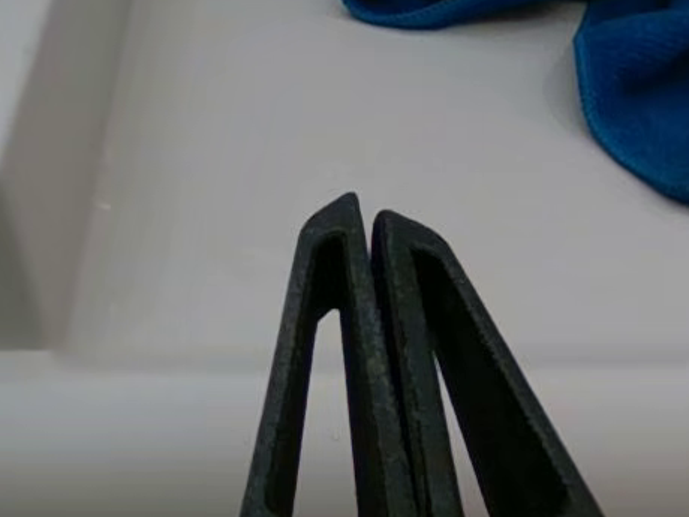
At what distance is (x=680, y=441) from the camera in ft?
0.726

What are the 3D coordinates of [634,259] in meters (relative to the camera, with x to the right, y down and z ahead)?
(0.077, 0.001, 0.261)

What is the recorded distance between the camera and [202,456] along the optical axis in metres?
0.214

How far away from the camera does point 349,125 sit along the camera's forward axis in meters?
0.293

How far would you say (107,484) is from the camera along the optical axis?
213 mm

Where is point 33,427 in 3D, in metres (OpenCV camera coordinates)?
(-0.071, 0.039, 0.218)

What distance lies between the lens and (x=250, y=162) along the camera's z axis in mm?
281

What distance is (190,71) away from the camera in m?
0.314

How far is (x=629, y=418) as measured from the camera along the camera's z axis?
0.223 meters

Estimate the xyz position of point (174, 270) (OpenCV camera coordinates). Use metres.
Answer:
(-0.045, 0.003, 0.250)

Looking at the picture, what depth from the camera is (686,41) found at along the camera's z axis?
0.302 metres

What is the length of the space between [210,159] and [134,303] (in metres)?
0.058

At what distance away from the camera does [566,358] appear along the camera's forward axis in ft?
0.770
